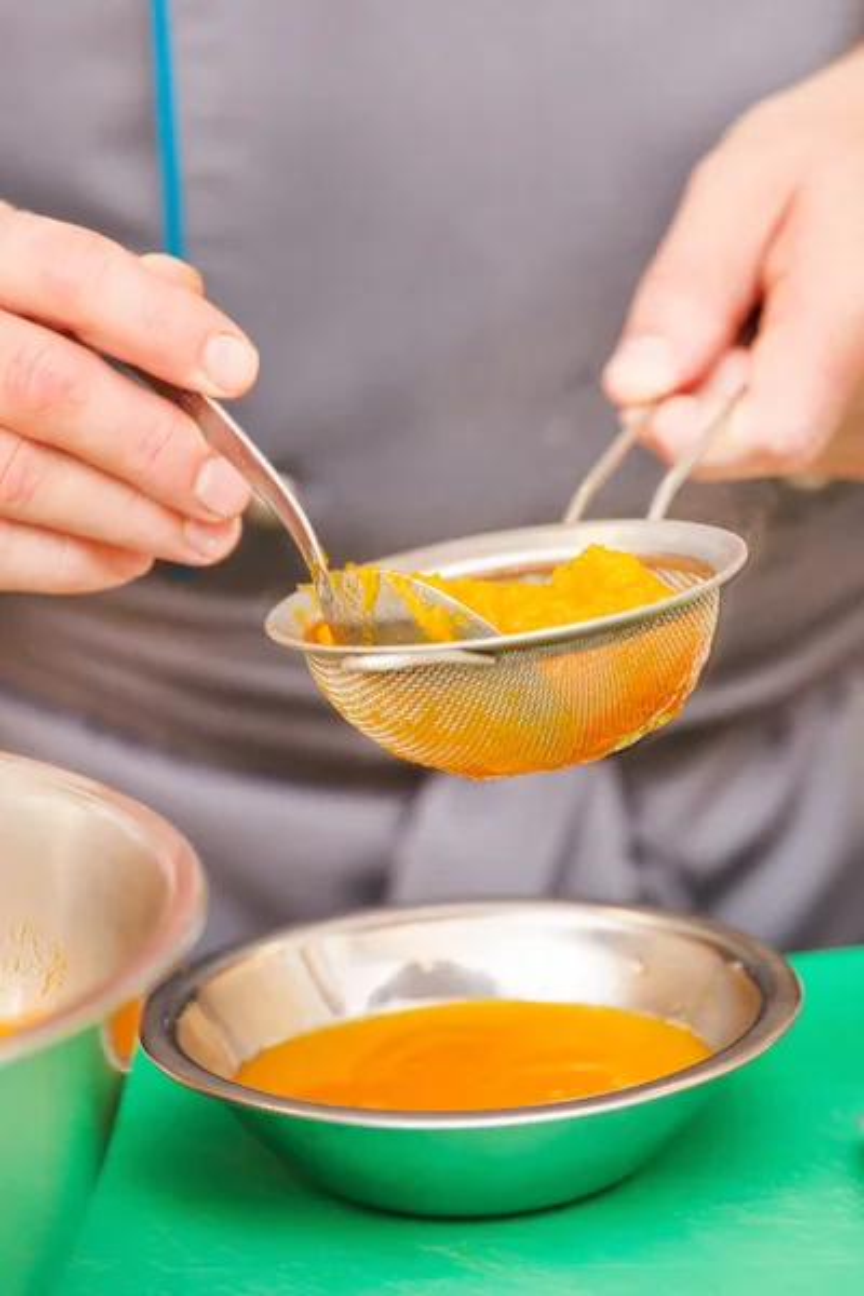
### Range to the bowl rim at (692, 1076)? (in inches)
22.8 in

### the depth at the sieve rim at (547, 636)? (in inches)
23.8 in

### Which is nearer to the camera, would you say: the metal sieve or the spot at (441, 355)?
the metal sieve

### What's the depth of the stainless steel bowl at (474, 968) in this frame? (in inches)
26.7 in

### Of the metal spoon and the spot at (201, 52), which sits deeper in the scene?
the spot at (201, 52)

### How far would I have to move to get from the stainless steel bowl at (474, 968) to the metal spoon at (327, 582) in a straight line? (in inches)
4.1 in

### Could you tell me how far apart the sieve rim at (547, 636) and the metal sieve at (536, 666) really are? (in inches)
0.5 in

